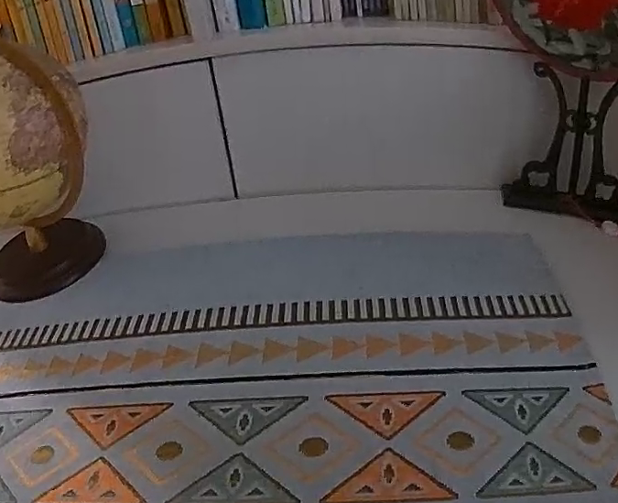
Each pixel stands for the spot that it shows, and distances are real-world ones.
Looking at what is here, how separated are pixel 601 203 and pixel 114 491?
1.887 feet

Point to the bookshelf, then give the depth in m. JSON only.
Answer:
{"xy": [200, 39], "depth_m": 0.555}

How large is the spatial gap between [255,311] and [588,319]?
11.52 inches

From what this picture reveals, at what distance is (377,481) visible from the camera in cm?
33.4

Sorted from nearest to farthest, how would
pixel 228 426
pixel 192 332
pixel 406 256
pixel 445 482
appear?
pixel 445 482, pixel 228 426, pixel 192 332, pixel 406 256

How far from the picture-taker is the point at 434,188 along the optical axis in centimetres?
65.2

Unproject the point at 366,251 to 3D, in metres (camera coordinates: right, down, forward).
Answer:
(0.055, -0.001, 0.546)

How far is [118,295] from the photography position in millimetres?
517

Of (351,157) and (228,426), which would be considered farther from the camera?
(351,157)

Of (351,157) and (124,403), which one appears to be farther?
(351,157)

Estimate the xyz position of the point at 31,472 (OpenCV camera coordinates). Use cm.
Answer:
(-19.9, 15.2, 34.8)

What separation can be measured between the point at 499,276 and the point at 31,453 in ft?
1.400

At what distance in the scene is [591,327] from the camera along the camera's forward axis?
44.7 centimetres

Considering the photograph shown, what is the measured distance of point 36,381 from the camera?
0.427 m

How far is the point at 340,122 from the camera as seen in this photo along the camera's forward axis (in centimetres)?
61.1

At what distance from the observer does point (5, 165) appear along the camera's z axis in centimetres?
42.7

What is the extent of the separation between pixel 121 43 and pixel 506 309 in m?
0.485

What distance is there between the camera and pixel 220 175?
25.42 inches
